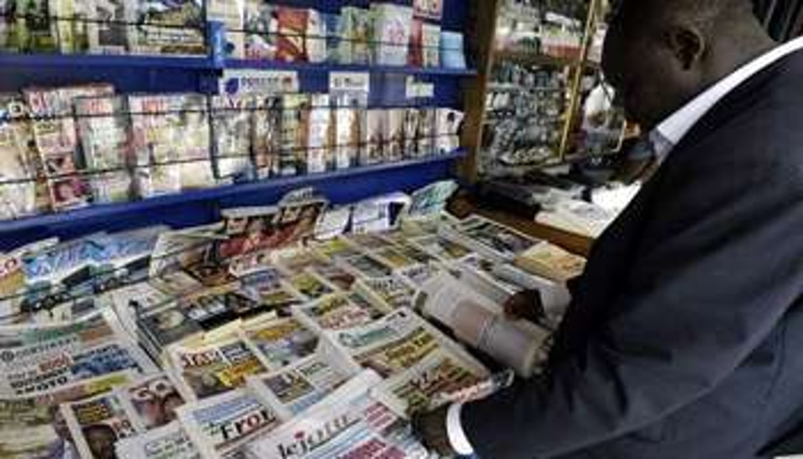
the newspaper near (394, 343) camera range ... 182.5 cm
